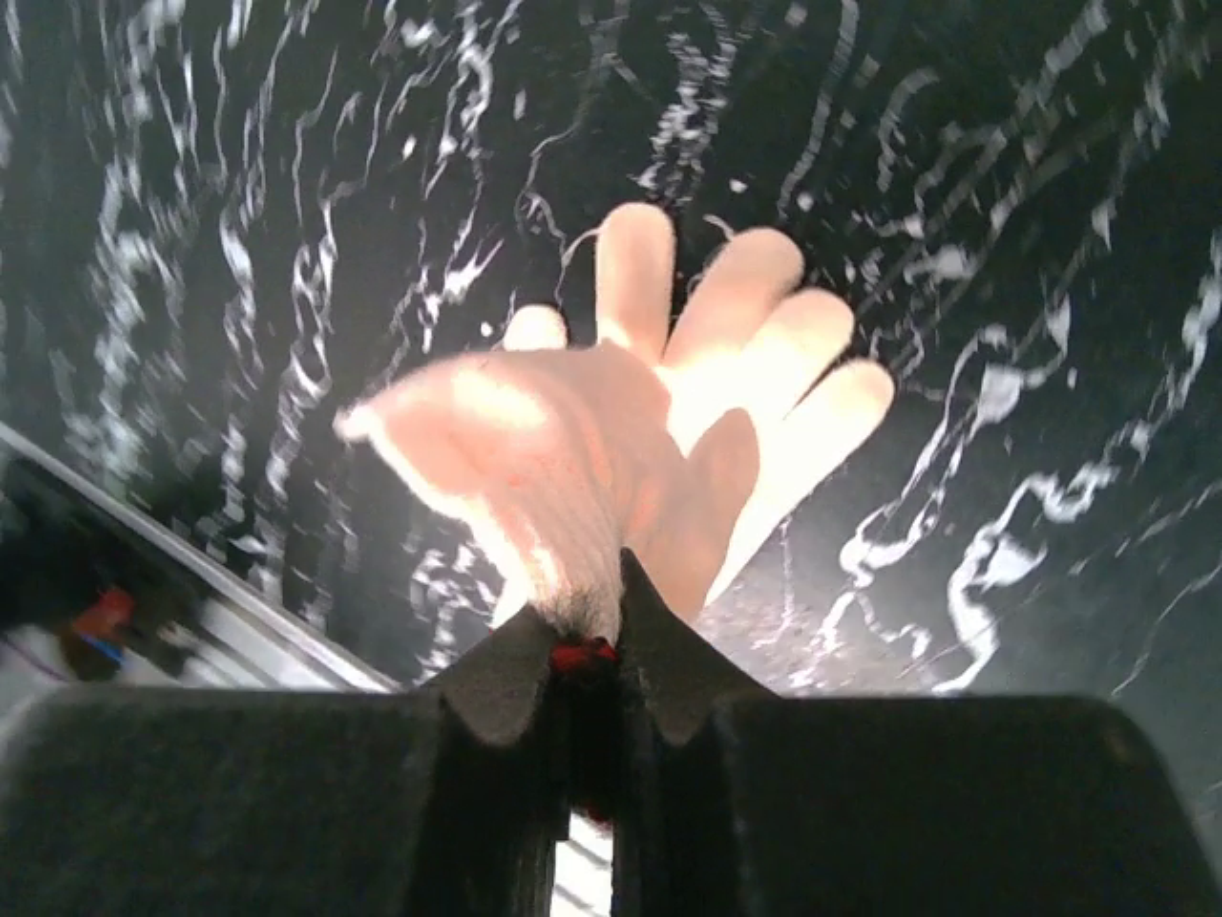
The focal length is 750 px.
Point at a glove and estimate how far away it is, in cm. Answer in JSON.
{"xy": [722, 390], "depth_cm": 29.1}
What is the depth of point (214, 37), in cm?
37.5
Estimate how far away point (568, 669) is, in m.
0.087
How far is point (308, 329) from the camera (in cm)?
38.1
